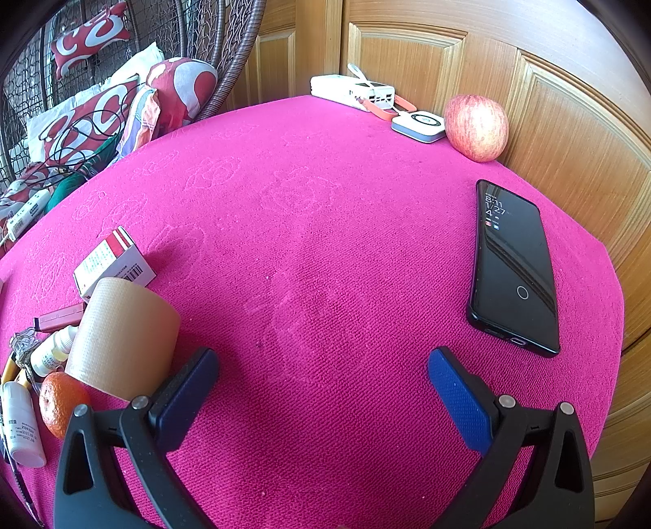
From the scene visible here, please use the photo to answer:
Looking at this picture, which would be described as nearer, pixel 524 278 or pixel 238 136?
pixel 524 278

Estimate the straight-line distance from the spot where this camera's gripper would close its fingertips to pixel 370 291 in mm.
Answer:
37

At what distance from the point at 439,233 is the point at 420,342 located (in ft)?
0.276

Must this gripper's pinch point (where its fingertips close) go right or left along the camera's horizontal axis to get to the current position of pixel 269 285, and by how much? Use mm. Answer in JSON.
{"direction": "left", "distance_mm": 31}

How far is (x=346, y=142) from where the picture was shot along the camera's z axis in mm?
246

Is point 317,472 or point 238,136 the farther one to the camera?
point 238,136

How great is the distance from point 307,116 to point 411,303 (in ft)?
0.995

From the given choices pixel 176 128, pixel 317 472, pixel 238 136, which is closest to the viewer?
pixel 317 472

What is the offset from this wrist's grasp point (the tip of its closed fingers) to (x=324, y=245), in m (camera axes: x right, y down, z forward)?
(0.000, -0.054, 0.024)

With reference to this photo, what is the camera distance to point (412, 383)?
0.104 m

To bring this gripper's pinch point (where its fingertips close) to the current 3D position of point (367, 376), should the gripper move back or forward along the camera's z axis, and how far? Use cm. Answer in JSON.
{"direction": "back", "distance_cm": 2.2}

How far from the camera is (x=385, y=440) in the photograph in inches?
3.49

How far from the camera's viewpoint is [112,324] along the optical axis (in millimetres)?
71

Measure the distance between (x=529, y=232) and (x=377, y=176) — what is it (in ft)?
0.461

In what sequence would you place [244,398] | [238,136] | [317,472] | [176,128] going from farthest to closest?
[176,128], [238,136], [244,398], [317,472]

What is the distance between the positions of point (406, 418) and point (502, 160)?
35.1 centimetres

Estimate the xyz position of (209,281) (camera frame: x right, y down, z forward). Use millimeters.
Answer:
(-67, 4, 138)

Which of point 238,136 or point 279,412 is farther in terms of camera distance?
point 238,136

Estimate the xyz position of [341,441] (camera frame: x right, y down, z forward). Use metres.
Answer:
(0.008, 0.071, 0.089)

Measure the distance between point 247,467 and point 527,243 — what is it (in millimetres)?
223

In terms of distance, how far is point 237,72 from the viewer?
12.22 inches

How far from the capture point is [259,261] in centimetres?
14.7

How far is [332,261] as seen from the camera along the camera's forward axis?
146mm

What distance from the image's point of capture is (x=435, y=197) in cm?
18.7

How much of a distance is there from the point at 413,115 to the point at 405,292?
279 millimetres

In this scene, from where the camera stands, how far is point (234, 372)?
107 mm

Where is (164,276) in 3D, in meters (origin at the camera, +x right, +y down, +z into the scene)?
(-0.104, 0.002, 0.140)
